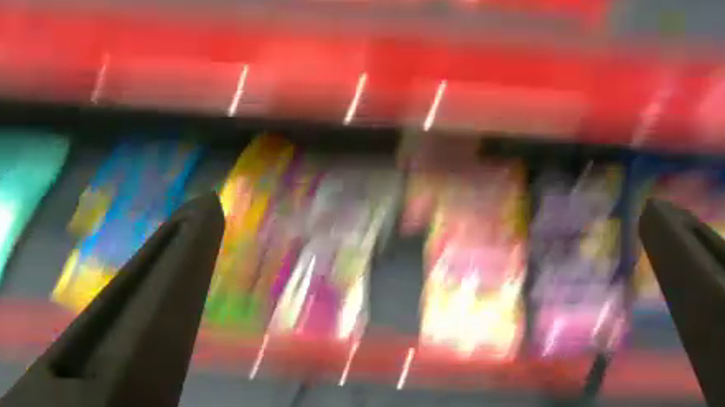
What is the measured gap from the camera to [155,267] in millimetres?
101

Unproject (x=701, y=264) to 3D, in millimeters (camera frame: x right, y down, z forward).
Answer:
(64, 12, 98)

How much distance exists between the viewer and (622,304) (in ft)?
2.031

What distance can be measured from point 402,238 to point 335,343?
16.3cm

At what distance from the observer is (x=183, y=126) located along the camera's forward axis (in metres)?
0.757

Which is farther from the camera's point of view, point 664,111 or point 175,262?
point 664,111

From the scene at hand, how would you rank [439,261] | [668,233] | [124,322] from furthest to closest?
1. [439,261]
2. [668,233]
3. [124,322]

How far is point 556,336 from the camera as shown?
597mm

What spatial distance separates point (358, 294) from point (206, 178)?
0.864 ft

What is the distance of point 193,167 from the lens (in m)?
0.729

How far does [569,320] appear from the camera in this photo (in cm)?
60.6

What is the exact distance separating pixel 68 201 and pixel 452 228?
0.494 metres

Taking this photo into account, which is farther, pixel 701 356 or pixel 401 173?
pixel 401 173

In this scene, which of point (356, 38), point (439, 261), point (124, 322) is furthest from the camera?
point (439, 261)

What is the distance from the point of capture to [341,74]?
27.9 centimetres

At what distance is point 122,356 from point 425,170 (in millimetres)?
664

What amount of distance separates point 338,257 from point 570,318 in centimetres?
27.8

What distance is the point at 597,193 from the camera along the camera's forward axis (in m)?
0.704

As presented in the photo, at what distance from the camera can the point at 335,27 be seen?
0.273 metres

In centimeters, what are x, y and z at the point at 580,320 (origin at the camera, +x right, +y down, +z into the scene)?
(25.2, 13.6, 60.5)

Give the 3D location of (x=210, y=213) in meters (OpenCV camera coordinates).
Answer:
(-0.033, 0.002, 0.120)

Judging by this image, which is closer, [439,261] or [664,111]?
[664,111]

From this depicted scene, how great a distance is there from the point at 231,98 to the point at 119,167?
1.632 ft
